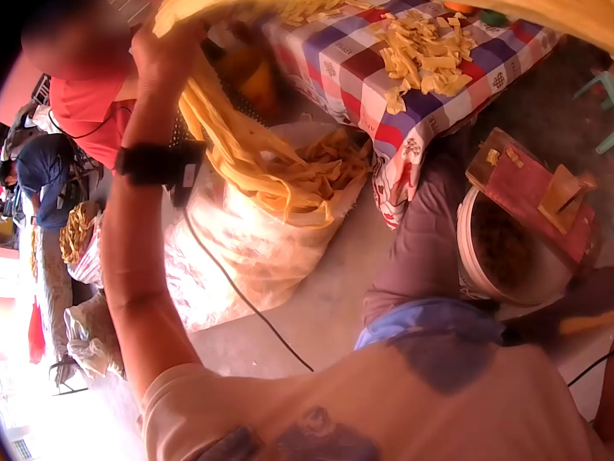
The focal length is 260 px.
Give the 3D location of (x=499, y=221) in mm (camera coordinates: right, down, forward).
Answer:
(560, -41, 622)

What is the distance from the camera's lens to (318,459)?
0.115 meters

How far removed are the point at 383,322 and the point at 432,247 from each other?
0.185 meters

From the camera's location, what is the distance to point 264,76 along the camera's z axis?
86.2 cm

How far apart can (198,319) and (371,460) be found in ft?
2.799

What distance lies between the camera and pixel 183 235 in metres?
0.791

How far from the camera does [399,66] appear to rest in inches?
16.53

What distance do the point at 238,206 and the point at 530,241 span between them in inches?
31.61

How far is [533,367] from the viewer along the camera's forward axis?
6.28 inches

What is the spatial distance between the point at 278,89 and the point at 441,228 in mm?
792

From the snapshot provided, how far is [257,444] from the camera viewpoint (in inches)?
4.87

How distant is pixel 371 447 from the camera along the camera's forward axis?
0.122 m

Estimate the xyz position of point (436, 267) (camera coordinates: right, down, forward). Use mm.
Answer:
(253, 71, 471)

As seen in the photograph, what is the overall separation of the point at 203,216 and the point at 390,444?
2.306 ft

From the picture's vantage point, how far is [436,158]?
1.727 feet

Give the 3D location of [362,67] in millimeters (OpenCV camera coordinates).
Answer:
(93, -339, 457)

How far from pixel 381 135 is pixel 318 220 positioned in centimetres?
24.3

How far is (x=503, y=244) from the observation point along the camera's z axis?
596 millimetres
